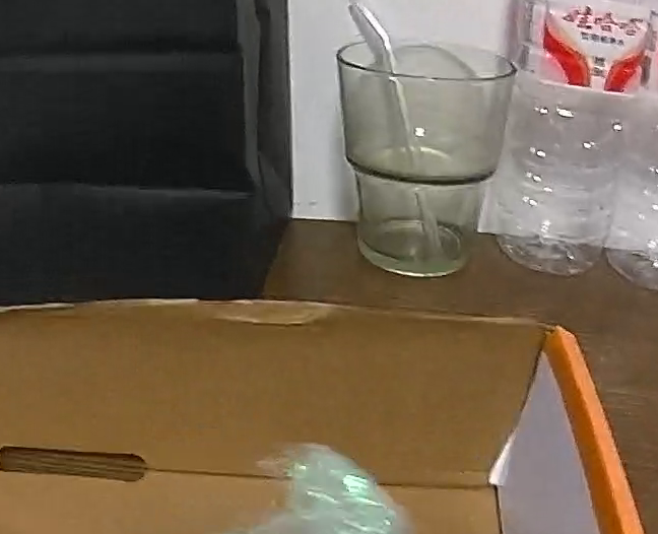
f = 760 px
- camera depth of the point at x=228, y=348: 9.1 inches
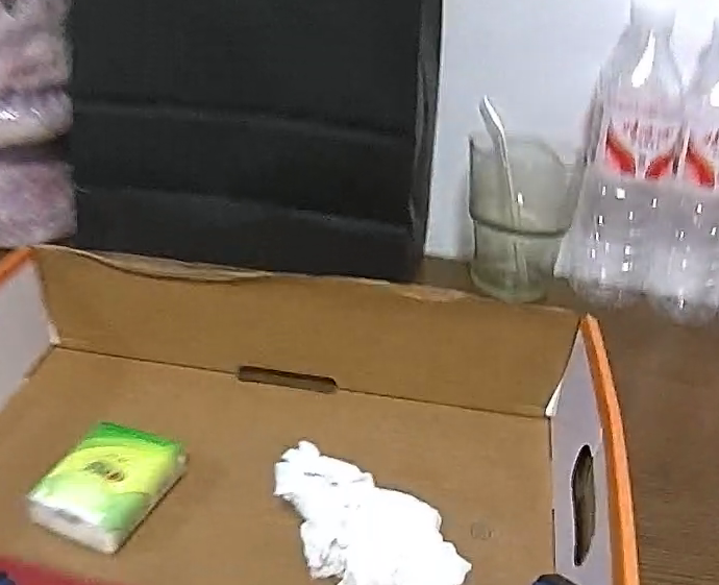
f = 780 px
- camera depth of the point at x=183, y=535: 13.3 inches
